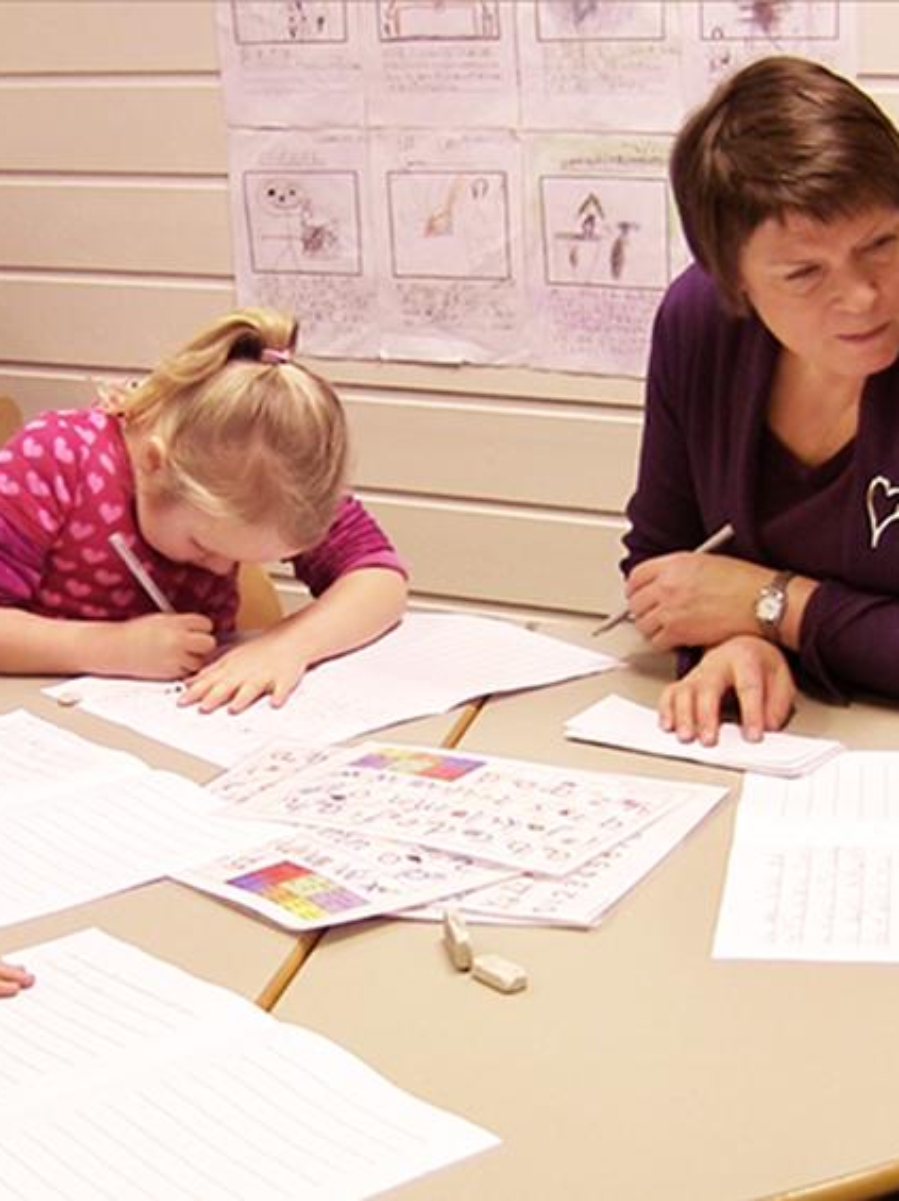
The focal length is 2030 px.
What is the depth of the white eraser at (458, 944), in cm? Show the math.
Endpoints: (446, 908), (467, 973)
True span ≈ 4.8 cm
Span in the image = sqrt((467 - 446)^2 + (973 - 908)^2) = 68 px
Depth = focal length * true span / span in the image = 2030 * 4.8 / 68 = 143.3 cm
